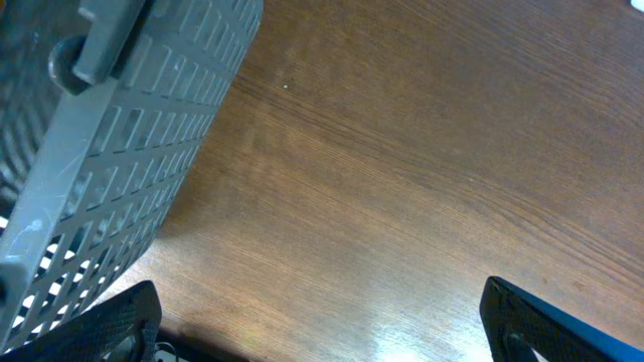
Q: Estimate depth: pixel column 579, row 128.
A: Approx. 38.2 cm.
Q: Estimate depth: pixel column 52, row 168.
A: Approx. 15.0 cm.
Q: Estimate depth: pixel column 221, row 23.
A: Approx. 23.9 cm.
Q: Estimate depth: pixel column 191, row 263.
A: Approx. 41.1 cm.
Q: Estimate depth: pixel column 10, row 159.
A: Approx. 38.1 cm.
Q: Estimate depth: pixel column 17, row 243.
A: Approx. 15.6 cm.
